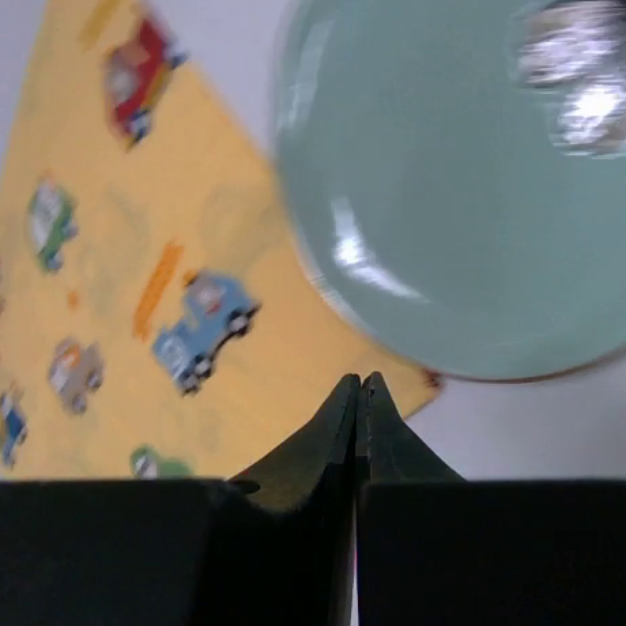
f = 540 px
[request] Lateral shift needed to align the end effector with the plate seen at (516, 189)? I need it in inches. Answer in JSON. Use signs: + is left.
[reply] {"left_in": -2.4}
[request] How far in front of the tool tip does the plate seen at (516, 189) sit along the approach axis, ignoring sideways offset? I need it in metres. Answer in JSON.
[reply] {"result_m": 0.103}
